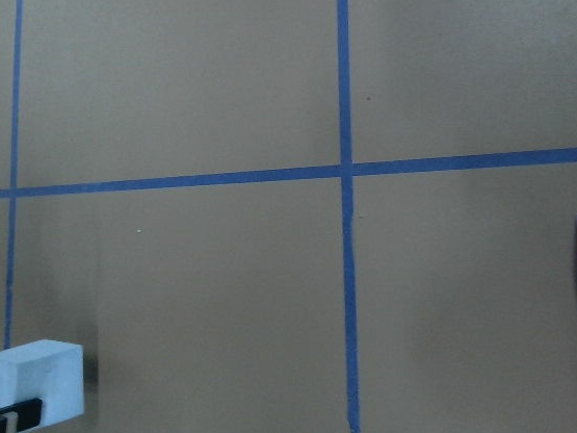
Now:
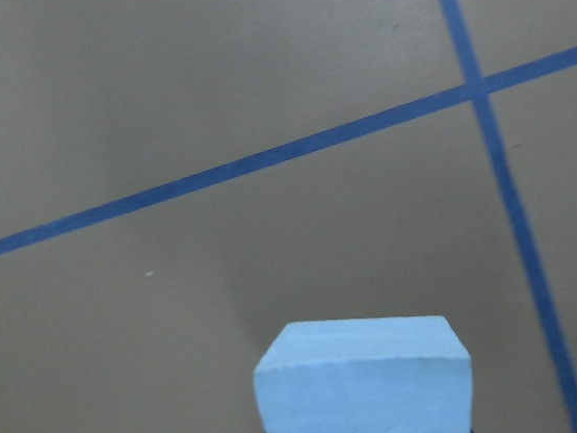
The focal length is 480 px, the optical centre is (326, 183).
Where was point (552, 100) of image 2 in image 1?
[393, 190]
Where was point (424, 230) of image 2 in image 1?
[290, 257]
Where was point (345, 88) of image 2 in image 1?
[267, 150]
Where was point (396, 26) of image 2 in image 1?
[307, 114]
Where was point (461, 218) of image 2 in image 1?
[313, 256]
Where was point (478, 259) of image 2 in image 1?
[317, 286]
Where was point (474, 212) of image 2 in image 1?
[322, 254]
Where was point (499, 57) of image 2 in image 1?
[366, 151]
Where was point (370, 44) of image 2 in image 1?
[289, 123]
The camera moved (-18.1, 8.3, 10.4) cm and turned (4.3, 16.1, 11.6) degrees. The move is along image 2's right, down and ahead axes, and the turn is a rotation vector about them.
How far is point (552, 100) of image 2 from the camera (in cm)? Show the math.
Match in image 1: (393, 190)
Lens distortion: small
With the camera's turn undone = (393, 190) rotated by (-4.3, -16.1, -11.6) degrees = (262, 226)
Disparity in x = 262 - 552 = -290 px
Pixels from centre = 262 - 326 = -64 px
Depth = (focal length * move right - pixels from centre * move ahead) / disparity = (480 * (-18.1) - (-64) * 10.4) / (-290) = (-8688 - (-665.6)) / (-290) = -8022.4 / (-290) = 27.7 cm
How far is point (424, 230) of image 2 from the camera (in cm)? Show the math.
Match in image 1: (290, 257)
Lens distortion: small
With the camera's turn undone = (290, 257) rotated by (-4.3, -16.1, -11.6) degrees = (168, 320)
Disparity in x = 168 - 424 = -256 px
Pixels from centre = 168 - 326 = -158 px
Depth = (focal length * move right - pixels from centre * move ahead) / disparity = (480 * (-18.1) - (-158) * 10.4) / (-256) = (-8688 - (-1643.2)) / (-256) = -7044.8 / (-256) = 27.5 cm
